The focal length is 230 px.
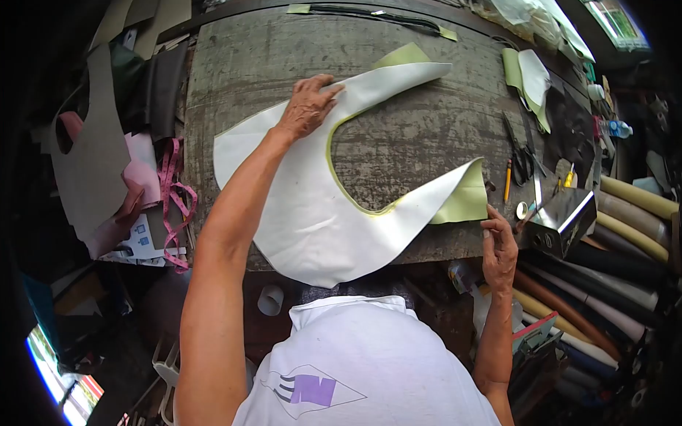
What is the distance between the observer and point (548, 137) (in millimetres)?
441

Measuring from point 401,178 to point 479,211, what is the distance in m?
0.216

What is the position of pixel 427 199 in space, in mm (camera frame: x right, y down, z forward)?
(183, -29, 455)

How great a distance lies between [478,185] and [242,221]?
519 mm

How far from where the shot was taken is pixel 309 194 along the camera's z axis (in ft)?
1.533

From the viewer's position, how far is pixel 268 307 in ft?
3.985

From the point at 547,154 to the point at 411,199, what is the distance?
52.0 centimetres

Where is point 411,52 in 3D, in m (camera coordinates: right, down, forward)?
(0.150, -0.363, 0.390)

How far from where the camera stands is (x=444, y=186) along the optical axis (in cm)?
45.0

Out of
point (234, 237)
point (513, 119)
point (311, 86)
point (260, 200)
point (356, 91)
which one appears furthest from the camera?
point (513, 119)

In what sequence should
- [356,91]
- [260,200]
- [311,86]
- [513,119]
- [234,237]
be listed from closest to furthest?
[234,237] → [260,200] → [311,86] → [356,91] → [513,119]

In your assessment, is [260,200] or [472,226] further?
[472,226]

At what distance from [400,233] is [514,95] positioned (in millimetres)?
535

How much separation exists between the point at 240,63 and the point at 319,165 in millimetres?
311

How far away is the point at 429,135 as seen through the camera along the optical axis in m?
0.461

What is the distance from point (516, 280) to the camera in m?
1.341

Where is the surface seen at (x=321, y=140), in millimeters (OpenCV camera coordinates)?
(-40, -149, 442)

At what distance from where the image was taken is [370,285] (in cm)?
60.9

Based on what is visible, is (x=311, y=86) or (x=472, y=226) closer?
(x=311, y=86)

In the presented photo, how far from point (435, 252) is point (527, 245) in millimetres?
367

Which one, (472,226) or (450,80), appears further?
(472,226)

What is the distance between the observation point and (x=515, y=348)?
75.6 cm

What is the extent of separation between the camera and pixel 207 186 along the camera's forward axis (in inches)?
17.56
